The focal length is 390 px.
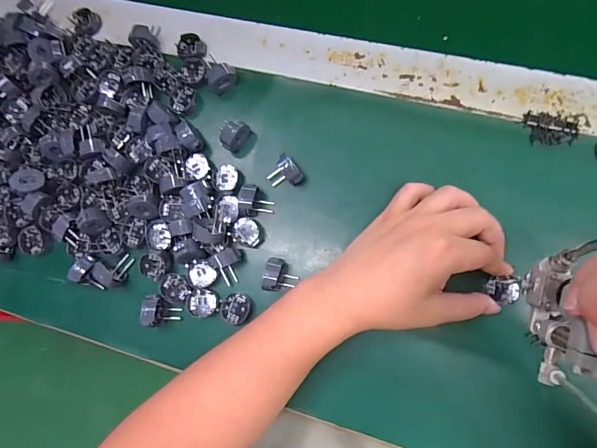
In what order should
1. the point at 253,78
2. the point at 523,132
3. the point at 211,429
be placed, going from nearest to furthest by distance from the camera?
1. the point at 211,429
2. the point at 523,132
3. the point at 253,78

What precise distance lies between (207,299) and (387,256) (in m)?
0.171

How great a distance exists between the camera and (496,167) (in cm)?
35.2

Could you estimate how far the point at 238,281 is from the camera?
0.367 m

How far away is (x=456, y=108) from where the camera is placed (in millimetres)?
354

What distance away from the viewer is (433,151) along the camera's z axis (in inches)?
14.37

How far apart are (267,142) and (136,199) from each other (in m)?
0.134

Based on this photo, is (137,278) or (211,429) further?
(137,278)

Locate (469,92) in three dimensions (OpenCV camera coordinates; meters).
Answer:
(0.154, -0.118, 0.353)

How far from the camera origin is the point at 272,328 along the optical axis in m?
0.304

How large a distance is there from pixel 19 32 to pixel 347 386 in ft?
1.561

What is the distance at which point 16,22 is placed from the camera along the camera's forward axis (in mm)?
405

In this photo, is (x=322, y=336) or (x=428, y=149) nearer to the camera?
(x=322, y=336)

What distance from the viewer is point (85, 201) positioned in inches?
15.25

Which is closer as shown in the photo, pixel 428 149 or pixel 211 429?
pixel 211 429

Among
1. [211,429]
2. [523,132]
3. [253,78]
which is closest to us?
[211,429]

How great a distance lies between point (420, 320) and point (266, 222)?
16.1 centimetres

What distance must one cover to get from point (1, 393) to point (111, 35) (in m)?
1.365

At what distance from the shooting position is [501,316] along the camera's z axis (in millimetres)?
324

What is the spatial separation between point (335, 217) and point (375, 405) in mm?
169

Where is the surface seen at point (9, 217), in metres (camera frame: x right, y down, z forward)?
(-0.292, -0.006, 0.398)

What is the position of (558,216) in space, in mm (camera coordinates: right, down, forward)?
(238, -7, 361)

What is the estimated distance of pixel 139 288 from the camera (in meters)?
0.400
